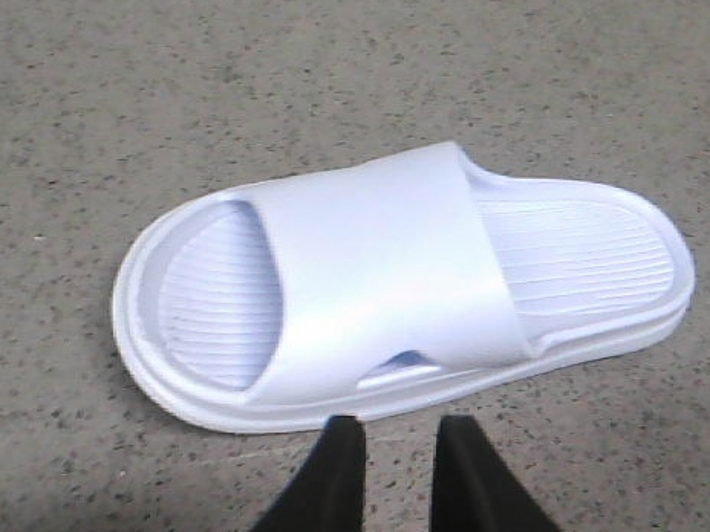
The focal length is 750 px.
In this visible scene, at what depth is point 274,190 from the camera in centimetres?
27.3

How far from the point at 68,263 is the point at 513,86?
242 mm

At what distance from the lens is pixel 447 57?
39.8cm

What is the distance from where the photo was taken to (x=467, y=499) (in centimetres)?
8.8

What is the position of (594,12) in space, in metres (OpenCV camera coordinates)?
(0.148, -0.156, 0.458)

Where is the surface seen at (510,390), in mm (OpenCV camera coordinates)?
(63, 50, 303)

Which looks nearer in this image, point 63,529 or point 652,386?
point 63,529

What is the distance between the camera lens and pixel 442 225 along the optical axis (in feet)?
0.861

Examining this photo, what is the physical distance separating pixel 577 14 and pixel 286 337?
12.50 inches

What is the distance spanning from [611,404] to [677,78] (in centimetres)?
23.5

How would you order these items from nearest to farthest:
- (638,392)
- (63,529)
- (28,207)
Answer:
(63,529) → (28,207) → (638,392)

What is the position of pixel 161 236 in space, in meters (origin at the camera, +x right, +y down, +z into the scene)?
(-0.065, -0.010, 0.260)

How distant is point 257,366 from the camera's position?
0.827 ft

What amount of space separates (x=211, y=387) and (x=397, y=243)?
77mm

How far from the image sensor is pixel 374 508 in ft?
0.863

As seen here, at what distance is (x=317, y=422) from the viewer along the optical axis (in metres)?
0.260

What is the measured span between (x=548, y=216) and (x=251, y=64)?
0.510ft

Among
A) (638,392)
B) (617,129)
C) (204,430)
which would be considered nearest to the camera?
(204,430)

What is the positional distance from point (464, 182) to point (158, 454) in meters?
0.139

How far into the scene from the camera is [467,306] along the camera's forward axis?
250 mm

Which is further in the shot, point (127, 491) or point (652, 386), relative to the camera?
point (652, 386)

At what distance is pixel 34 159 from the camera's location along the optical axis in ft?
0.978

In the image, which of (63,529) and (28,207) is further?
(28,207)
